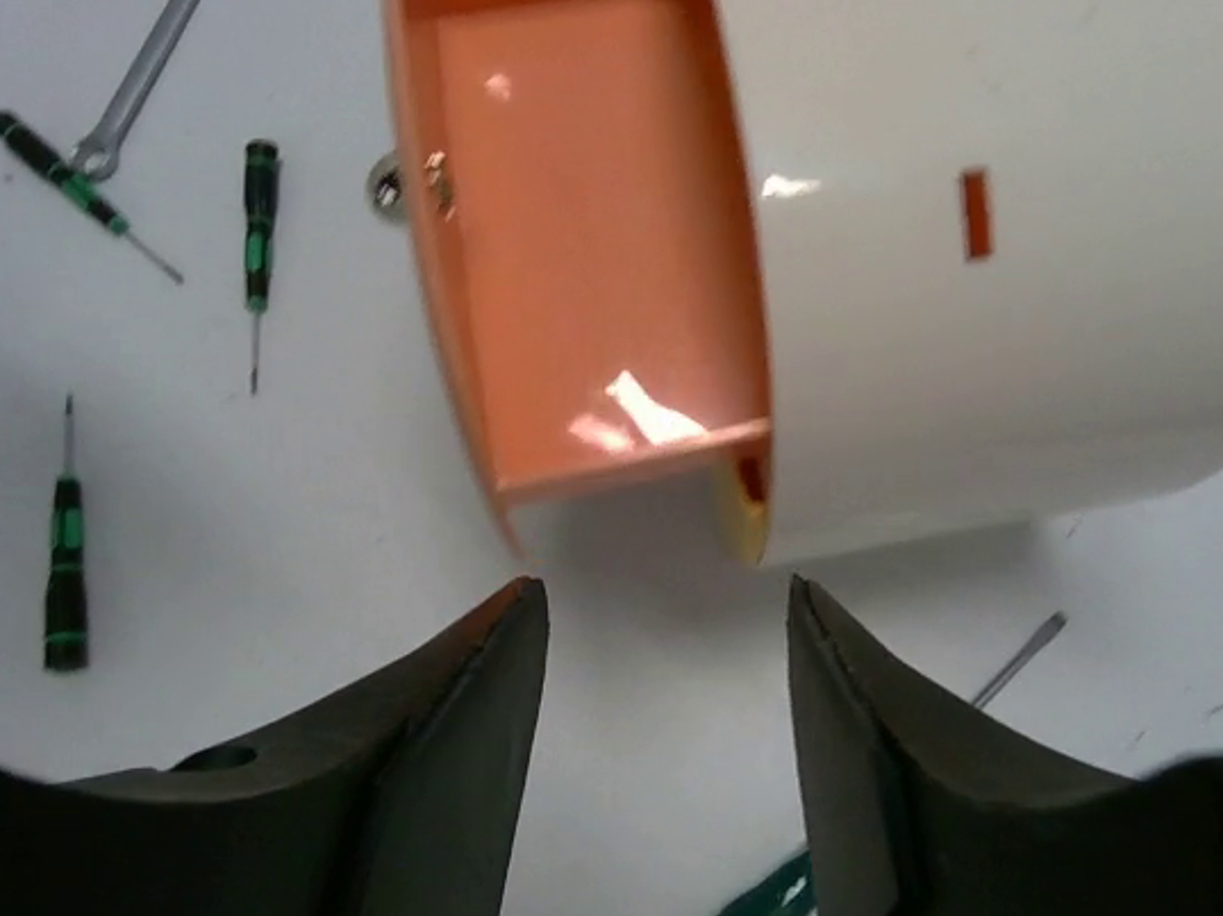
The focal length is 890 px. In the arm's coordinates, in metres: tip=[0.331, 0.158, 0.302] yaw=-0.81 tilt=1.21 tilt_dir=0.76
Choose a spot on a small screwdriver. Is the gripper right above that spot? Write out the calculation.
Small screwdriver: pixel (69, 530)
Spot straight below the gripper: (682, 729)
Gap right in the picture ≈ -0.307 m
Gap up in the picture ≈ 0.091 m
Picture right, in the arm's axes = (cos(yaw), sin(yaw)) = (cos(-0.81), sin(-0.81)) = (0.689, -0.724)
Picture up, in the arm's axes = (-sin(yaw), cos(yaw)) = (0.724, 0.689)
Move = gap right · picture right + gap up · picture up = -0.307 · (0.689, -0.724) + 0.091 · (0.724, 0.689) = (-0.146, 0.285) m
Target = tip + move = (0.331, 0.158) + (-0.146, 0.285) = (0.185, 0.443) m
Distance to move = √((-0.146)² + 0.285²) = 0.320 m
Lined up (within 0.02 m)? 0.320 ≥ 0.02, so no
